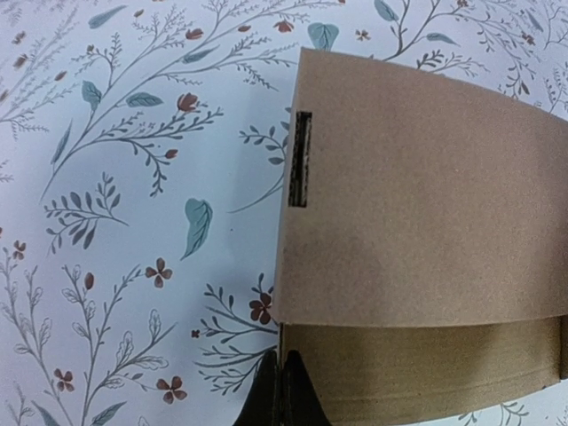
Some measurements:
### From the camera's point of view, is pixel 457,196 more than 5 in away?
no

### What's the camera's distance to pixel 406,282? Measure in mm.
76 mm

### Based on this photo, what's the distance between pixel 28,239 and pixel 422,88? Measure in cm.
20.3 cm

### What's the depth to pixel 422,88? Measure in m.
0.094 m

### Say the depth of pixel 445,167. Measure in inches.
3.4 in

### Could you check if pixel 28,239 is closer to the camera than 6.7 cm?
no

